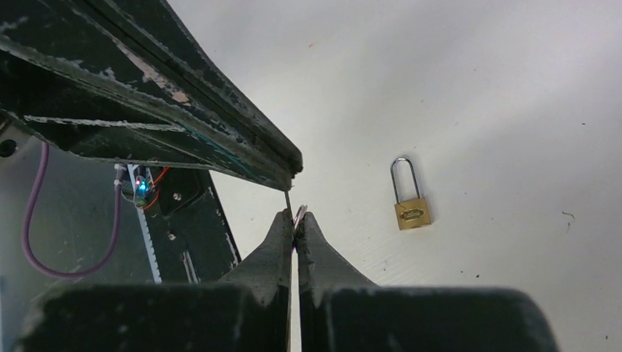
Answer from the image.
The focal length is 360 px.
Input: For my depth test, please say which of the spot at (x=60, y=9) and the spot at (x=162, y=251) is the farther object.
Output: the spot at (x=162, y=251)
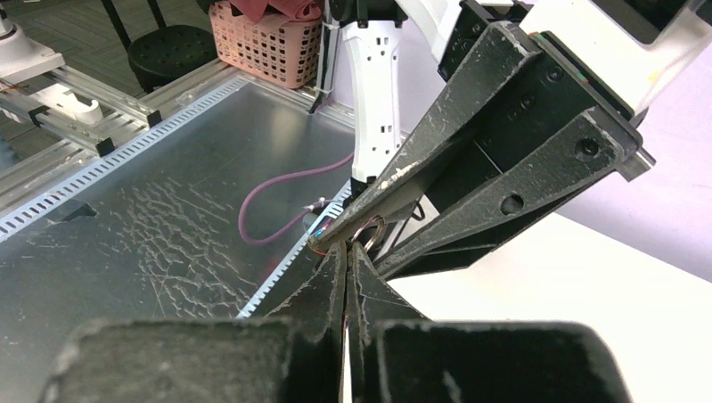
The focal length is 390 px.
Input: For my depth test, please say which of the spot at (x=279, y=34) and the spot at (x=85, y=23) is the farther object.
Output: the spot at (x=85, y=23)
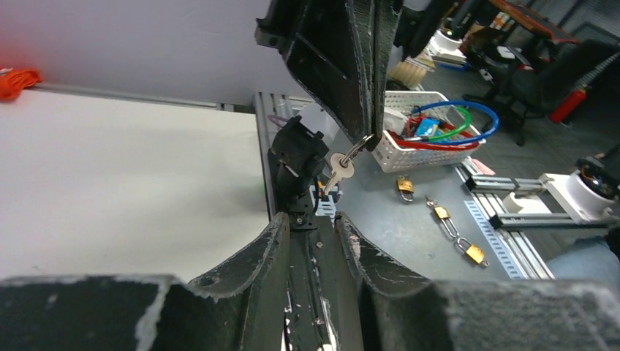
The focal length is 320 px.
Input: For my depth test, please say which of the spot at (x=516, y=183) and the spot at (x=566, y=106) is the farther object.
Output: the spot at (x=566, y=106)
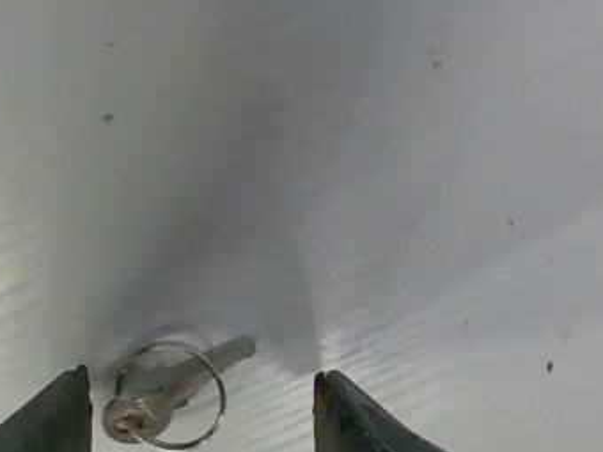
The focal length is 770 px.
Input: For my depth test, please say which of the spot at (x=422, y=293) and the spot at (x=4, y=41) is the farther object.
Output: the spot at (x=422, y=293)
